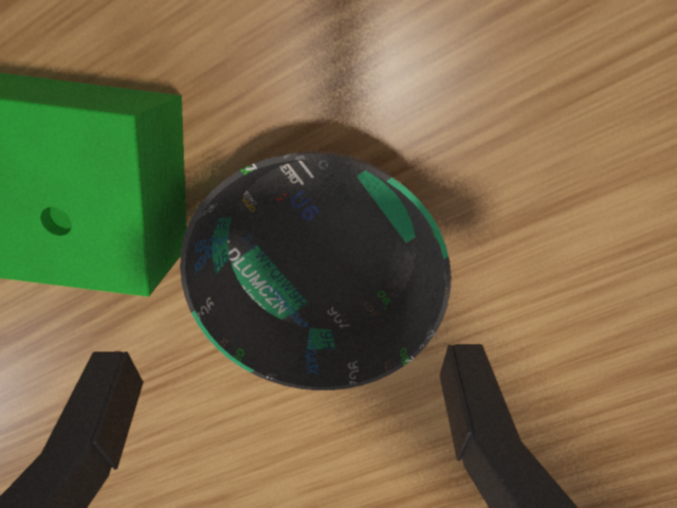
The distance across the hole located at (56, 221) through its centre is 0.01 metres.
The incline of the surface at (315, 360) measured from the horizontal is 75 degrees.
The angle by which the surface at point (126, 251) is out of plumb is 90 degrees.
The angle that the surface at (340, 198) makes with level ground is 0 degrees.
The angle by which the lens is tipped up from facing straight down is 27 degrees.
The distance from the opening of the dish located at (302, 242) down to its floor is 0.03 metres.
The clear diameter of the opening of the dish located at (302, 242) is 0.10 metres.
